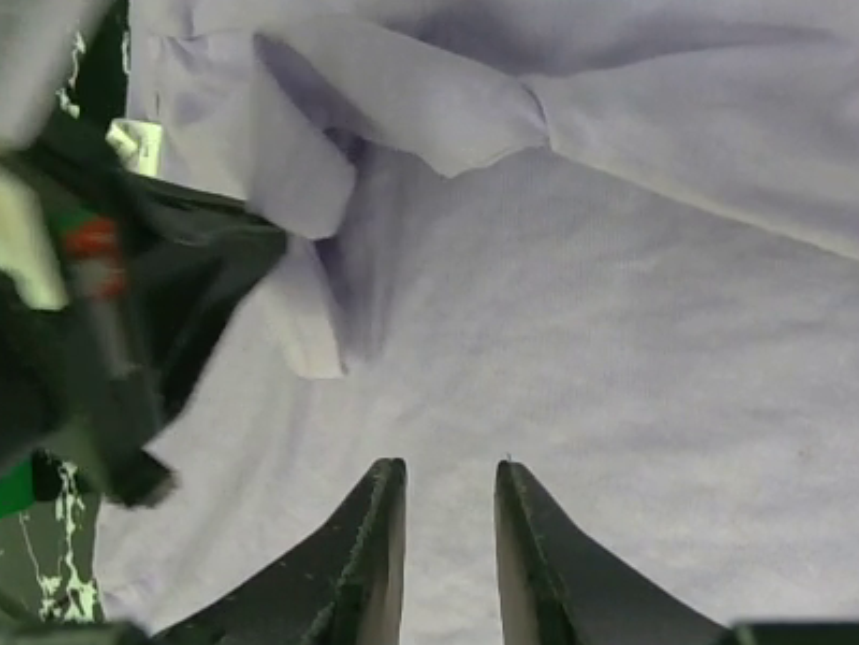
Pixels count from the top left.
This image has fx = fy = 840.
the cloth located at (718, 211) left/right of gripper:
right
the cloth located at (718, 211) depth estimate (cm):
24
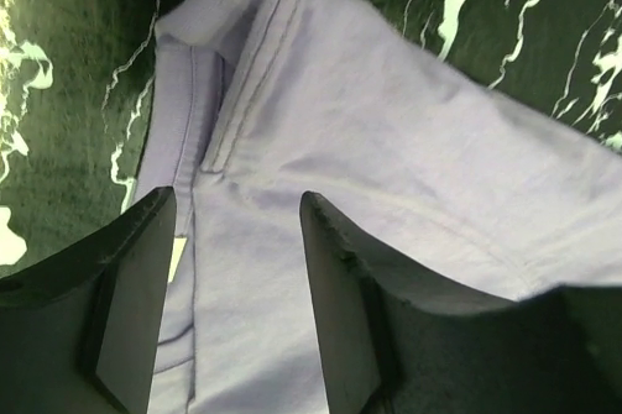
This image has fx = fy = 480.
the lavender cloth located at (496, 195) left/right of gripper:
right
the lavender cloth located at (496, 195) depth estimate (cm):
24
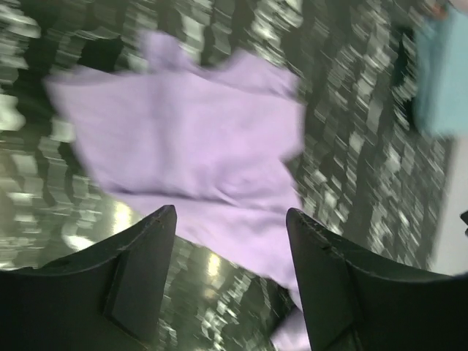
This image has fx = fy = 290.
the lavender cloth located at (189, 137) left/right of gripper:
left
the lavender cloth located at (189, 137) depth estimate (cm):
30
